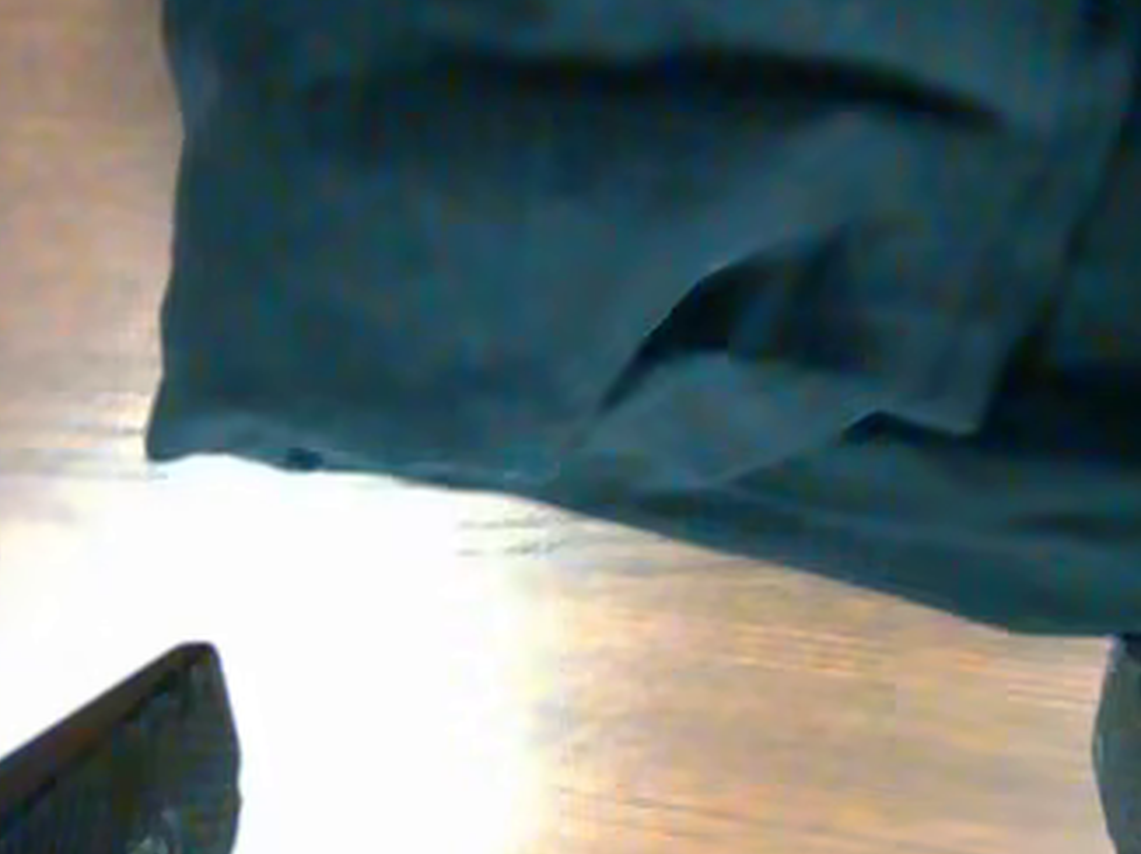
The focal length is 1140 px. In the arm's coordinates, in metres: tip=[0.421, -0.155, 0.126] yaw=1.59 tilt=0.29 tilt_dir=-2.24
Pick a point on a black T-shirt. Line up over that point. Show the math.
Black T-shirt: pixel (971, 159)
Where the gripper would land: (816, 320)
Offset right in the image ≈ 0.025 m
Offset up in the image ≈ 0.029 m
Image right, in the arm's axes = (cos(yaw), sin(yaw)) = (cos(1.59), sin(1.59)) = (-0.019, 1.000)
Image up, in the arm's axes = (-sin(yaw), cos(yaw)) = (-1.000, -0.019)
Move = offset right · image right + offset up · image up = 0.025 · (-0.019, 1.000) + 0.029 · (-1.000, -0.019) = (-0.029, 0.024) m
Goal = tip + move = (0.421, -0.155) + (-0.029, 0.024) = (0.392, -0.131) m
Length of the move = √((-0.029)² + 0.024²) = 0.038 m
Lined up before the move (within 0.02 m)? 0.038 ≥ 0.02, so no
